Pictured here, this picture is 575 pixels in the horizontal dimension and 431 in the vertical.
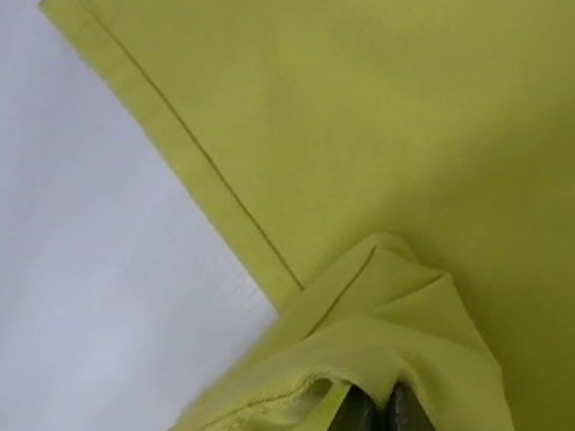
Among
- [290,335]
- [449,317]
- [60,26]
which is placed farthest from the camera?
[60,26]

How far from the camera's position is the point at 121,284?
0.325 m

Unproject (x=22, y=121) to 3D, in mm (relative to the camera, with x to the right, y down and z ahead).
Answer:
(-107, -37, 340)

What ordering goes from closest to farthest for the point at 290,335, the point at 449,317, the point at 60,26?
the point at 449,317
the point at 290,335
the point at 60,26

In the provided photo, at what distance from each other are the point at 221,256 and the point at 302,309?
0.041m

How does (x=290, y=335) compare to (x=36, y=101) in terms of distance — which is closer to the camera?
(x=290, y=335)

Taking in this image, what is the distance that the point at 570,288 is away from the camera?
0.234 meters

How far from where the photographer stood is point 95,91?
0.319 metres

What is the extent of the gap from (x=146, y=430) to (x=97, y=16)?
0.165 metres

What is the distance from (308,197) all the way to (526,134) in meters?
0.081

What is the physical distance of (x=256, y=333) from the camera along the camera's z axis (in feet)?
0.968

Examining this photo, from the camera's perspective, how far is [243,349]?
0.981 ft

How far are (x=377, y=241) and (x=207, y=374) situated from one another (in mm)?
95

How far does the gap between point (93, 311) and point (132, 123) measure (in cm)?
8.1

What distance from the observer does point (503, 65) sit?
0.782 ft

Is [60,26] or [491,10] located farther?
[60,26]

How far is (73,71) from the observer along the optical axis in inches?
12.74

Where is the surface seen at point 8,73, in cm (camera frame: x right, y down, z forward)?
(-11.1, -5.6, 34.0)

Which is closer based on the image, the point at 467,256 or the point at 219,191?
the point at 467,256

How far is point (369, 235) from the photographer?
265 mm

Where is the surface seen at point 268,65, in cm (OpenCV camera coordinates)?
(-0.6, -5.1, 28.0)

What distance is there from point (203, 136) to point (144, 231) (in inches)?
1.86

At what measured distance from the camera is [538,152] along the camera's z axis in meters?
0.235
